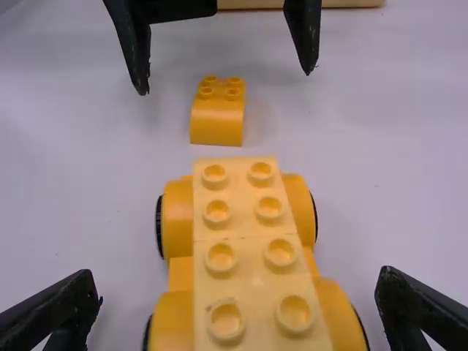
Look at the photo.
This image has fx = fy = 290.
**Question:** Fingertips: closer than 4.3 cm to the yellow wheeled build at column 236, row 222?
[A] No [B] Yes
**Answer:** B

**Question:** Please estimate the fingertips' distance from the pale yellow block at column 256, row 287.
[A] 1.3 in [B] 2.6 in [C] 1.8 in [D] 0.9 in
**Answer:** D

